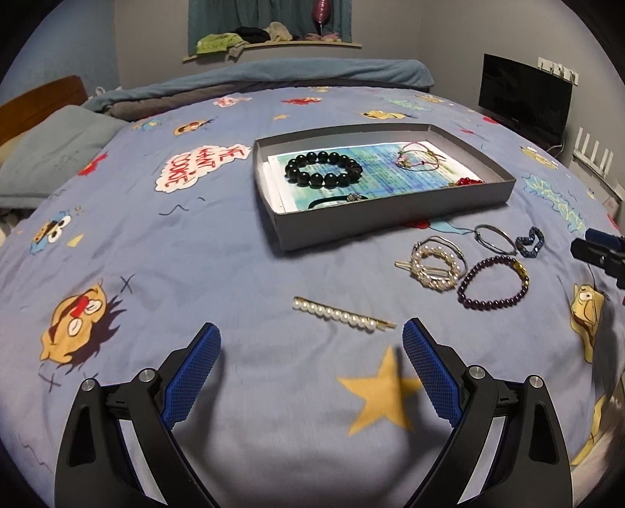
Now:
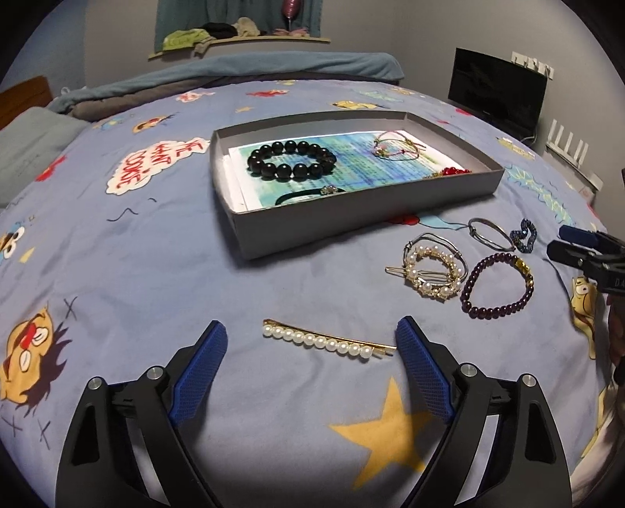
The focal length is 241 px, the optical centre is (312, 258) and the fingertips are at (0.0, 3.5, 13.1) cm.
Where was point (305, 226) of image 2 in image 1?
[331, 226]
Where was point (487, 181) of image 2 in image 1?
[499, 191]
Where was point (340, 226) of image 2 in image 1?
[361, 227]
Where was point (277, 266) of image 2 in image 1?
[307, 257]
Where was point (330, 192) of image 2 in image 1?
[354, 199]
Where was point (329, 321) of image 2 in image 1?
[344, 299]
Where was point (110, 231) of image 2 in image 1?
[161, 224]
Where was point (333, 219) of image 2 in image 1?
[356, 221]
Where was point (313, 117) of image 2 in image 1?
[343, 129]
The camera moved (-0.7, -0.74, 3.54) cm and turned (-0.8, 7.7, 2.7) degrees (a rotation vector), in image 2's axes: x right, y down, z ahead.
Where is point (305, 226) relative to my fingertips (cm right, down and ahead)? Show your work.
Same point in image 1: (331, 226)
Lens distortion: small
Corrected for the turn = (331, 226) rotated by (0.8, -7.7, -2.7) degrees = (297, 223)
Disparity in x = 297 - 305 = -8 px, too small to triangulate
Estimated depth ≈ 14.2 cm
Right of the camera = (x - centre x) * depth / focal length = (305 - 312) * 14.2 / 241 = -0.4 cm
Down from the camera = (y - centre y) * depth / focal length = (226 - 258) * 14.2 / 241 = -1.9 cm
From the fingertips = (right, down, depth) - fingertips = (-0.4, -1.9, 14.2) - (0.0, 3.5, 13.1) = (-0.4, -5.4, 1.1) cm
Is that point where the fingertips would close? no
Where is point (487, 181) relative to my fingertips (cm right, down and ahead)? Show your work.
Same point in image 1: (499, 191)
Lens distortion: too large to triangulate
Estimated depth ≈ 19.4 cm
Right of the camera ≈ 18.4 cm
Down from the camera ≈ -8.0 cm
From the fingertips = (right, down, depth) - fingertips = (18.4, -8.0, 19.4) - (0.0, 3.5, 13.1) = (18.4, -11.5, 6.3) cm
Is that point where the fingertips would close? no
